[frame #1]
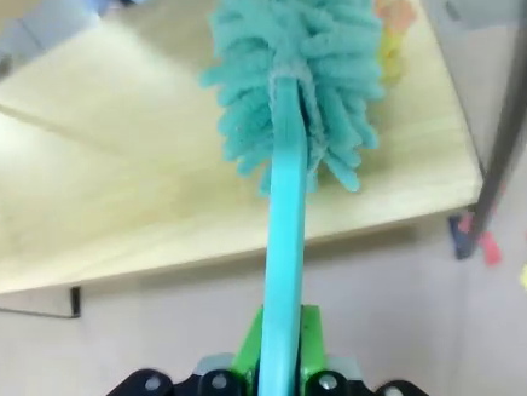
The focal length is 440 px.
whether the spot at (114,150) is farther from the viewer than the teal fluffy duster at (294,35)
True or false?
True.
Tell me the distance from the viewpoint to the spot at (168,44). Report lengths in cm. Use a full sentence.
The z-distance from the camera to the spot at (168,44) is 27.7 centimetres.
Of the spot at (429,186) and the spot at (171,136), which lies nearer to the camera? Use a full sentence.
Comparing the spot at (429,186) and the spot at (171,136), the smaller distance from the camera belongs to the spot at (429,186).
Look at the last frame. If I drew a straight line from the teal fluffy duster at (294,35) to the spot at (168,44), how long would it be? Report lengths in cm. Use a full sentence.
The segment joining the teal fluffy duster at (294,35) and the spot at (168,44) has a length of 16.2 centimetres.
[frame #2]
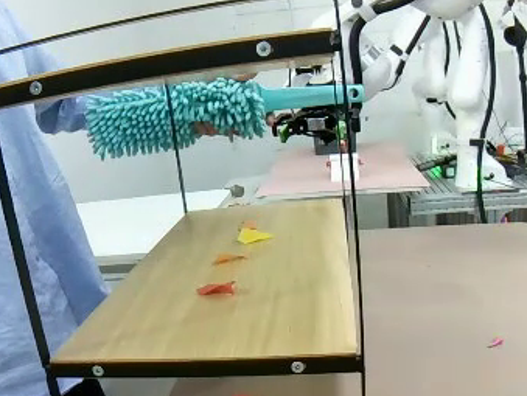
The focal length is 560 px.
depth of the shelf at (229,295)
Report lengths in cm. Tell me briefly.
The shelf at (229,295) sits 41.8 centimetres from the camera.
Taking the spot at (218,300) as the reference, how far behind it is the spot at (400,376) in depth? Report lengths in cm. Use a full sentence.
From the camera, the spot at (400,376) is more distant than the spot at (218,300) by 15.4 centimetres.
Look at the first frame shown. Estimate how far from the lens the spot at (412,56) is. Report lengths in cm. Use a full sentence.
Seen from the camera, the spot at (412,56) lies at a depth of 19.4 centimetres.
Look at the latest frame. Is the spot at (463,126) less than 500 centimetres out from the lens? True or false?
True.
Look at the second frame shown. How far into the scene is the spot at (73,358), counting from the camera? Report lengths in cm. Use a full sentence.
The camera's distance to the spot at (73,358) comes out to 34.2 centimetres.
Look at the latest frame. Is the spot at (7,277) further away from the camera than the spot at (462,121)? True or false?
False.
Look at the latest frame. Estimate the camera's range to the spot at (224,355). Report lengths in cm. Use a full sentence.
The camera's distance to the spot at (224,355) comes out to 32.7 centimetres.
